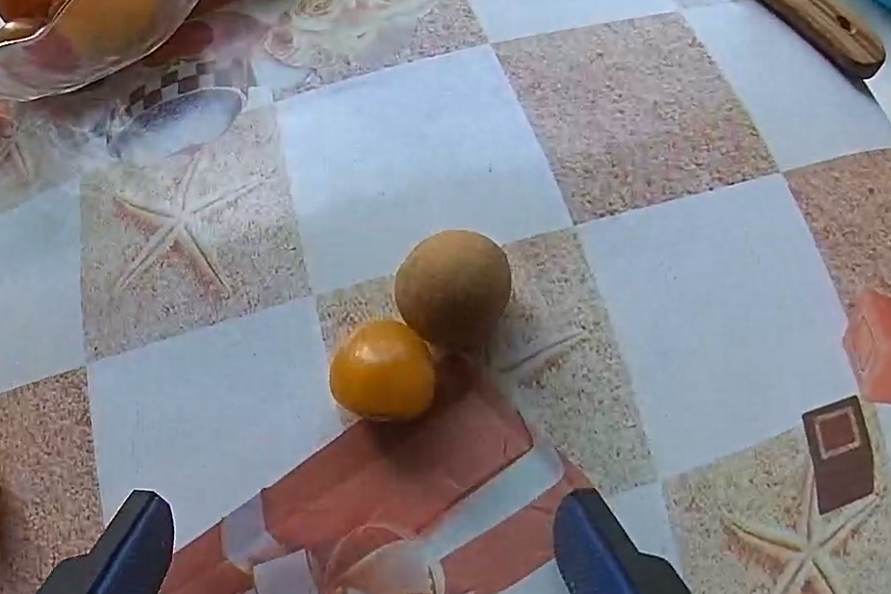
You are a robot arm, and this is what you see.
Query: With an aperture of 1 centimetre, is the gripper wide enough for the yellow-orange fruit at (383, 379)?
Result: Nope
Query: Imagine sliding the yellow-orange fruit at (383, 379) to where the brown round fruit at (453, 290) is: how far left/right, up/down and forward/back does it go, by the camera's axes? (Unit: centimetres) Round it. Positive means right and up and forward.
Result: +1, +2, +0
